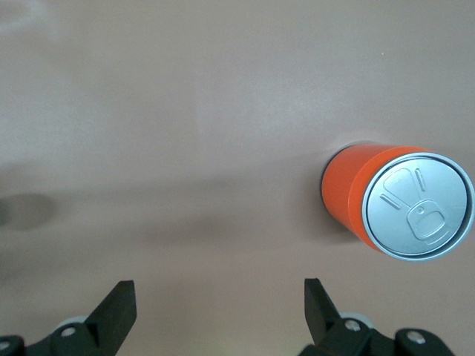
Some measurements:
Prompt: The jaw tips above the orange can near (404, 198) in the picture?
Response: No.

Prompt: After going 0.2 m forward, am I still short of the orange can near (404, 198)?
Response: Yes.

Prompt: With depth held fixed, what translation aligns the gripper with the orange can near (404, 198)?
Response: Right: 0.259 m / up: 0.001 m.

